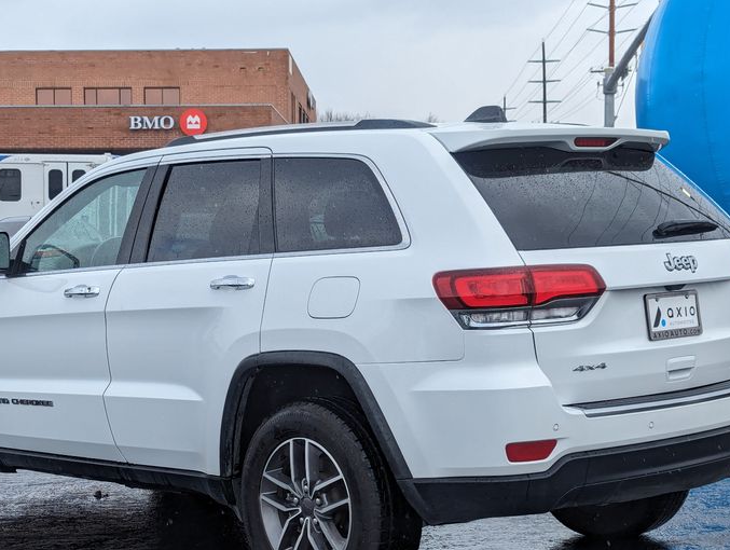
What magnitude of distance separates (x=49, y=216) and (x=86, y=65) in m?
60.9

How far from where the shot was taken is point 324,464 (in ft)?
15.6

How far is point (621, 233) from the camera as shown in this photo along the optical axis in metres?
4.66

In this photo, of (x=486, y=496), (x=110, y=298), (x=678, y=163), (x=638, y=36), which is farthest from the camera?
(x=638, y=36)

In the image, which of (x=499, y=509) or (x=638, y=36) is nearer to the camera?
(x=499, y=509)

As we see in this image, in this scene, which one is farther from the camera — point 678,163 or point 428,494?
point 678,163

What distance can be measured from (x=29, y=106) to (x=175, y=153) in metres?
51.4

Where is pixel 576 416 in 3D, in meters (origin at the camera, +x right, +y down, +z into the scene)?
(0.72, 0.48, 4.32)

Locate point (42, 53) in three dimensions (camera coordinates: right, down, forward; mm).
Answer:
(-16376, -11249, 64722)

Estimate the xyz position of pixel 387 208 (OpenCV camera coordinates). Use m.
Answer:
(0.08, -0.24, 4.70)

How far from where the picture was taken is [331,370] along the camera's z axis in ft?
15.4

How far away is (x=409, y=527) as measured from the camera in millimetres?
4623

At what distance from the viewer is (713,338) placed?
4833mm

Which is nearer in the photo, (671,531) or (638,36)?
(671,531)

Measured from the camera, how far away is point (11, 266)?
240 inches

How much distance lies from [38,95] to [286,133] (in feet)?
205

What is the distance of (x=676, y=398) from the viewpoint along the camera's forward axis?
4.66m

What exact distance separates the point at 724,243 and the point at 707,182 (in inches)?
459

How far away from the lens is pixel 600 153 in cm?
491

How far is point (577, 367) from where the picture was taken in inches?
171

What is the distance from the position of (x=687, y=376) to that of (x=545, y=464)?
0.76m

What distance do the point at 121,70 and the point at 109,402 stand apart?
61.4 metres

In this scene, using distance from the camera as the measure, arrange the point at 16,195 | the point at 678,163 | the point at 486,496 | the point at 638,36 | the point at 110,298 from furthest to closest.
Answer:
the point at 16,195
the point at 638,36
the point at 678,163
the point at 110,298
the point at 486,496
